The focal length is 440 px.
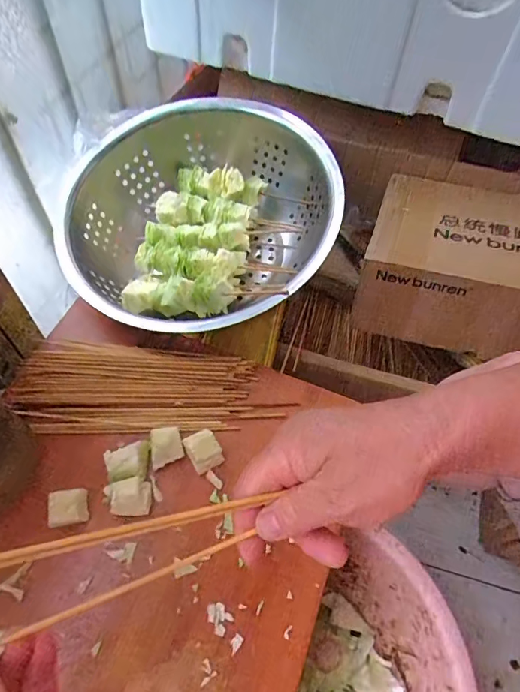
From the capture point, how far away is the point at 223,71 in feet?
2.059

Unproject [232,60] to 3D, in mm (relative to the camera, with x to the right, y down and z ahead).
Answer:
(-38, -392, 606)

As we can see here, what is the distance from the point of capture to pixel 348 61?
25.34 inches

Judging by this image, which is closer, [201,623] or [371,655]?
[201,623]

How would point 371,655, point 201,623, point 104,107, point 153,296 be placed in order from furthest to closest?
point 104,107 > point 371,655 > point 153,296 > point 201,623

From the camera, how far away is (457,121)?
596mm

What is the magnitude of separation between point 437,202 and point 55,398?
1.972 feet

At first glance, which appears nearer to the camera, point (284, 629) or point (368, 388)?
point (284, 629)

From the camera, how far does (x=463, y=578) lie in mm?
668

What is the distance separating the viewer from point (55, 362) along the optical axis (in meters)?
0.487

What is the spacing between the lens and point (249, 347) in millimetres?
609

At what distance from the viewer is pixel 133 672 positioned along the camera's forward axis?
0.369 meters

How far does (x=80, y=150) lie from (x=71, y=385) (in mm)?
329

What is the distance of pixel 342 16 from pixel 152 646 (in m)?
0.747

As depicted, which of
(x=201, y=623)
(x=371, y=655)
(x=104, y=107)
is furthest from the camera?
(x=104, y=107)

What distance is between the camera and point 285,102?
0.592 metres

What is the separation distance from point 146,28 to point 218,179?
0.728 ft

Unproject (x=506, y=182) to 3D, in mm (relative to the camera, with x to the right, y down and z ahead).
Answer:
(339, -224, 607)

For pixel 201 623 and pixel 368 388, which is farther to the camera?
pixel 368 388

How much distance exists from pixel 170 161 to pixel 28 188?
202 mm

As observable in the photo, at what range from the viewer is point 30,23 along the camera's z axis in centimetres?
48.5

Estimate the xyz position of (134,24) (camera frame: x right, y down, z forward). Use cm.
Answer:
(-17.8, -45.7, 62.7)

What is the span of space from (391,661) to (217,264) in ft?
1.842
